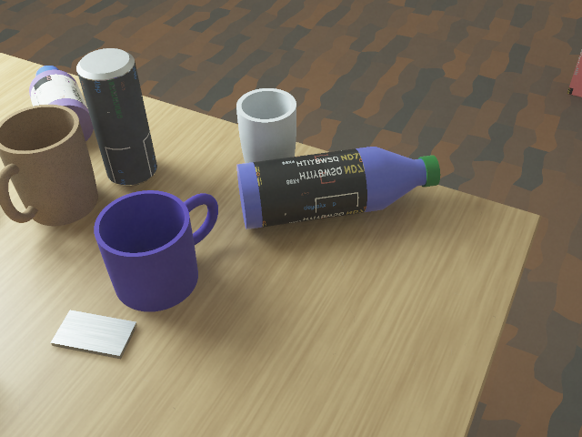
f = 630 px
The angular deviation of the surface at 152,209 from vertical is 1°.
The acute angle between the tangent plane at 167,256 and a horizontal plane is 90°.
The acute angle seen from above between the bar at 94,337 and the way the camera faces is 76°.
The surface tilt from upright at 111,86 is 0°.
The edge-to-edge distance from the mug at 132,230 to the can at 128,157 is 0.091 m.
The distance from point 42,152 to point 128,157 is 0.093 m.
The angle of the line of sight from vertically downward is 46°.
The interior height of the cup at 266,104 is 0.083 m.
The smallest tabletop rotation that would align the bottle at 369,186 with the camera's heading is 81°.
